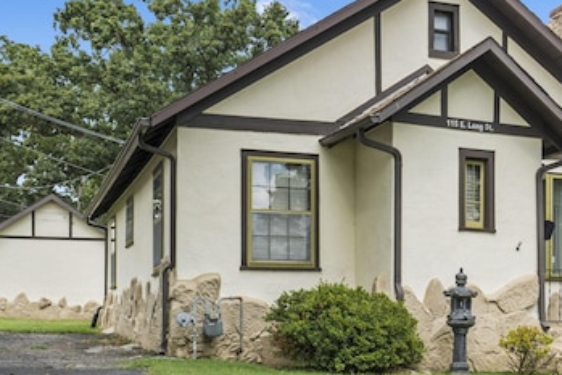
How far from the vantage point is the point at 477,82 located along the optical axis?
12447mm

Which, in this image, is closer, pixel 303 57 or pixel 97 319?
pixel 303 57

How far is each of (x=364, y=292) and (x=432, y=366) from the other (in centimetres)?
149

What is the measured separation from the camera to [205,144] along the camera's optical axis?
1270 cm

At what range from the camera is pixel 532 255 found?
12355 millimetres

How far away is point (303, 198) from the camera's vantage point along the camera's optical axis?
43.0 feet

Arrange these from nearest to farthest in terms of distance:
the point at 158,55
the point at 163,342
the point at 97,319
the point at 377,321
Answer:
the point at 377,321
the point at 163,342
the point at 97,319
the point at 158,55

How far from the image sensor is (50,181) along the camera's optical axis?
36612 millimetres

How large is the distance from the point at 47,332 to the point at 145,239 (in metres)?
5.42

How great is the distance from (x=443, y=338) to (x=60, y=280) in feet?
68.0

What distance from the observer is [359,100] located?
1353 centimetres

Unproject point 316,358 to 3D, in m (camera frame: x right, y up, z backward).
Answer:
(0.46, -2.22, -11.01)

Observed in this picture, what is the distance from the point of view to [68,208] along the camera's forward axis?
99.0 feet

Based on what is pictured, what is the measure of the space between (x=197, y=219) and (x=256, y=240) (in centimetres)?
96

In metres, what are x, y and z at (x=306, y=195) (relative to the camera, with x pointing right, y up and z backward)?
(0.40, -0.13, -13.13)

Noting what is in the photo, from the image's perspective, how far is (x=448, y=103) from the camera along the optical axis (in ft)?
40.2

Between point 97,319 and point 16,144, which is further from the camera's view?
point 16,144

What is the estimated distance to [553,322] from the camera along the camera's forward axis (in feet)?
44.5

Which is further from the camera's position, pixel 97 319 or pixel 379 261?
pixel 97 319

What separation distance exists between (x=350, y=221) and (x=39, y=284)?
19399 mm

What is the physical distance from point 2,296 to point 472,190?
21.7 m

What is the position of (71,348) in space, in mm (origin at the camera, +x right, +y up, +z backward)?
(-3569, -2762, -14852)

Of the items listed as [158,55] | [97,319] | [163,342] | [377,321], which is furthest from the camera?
[158,55]
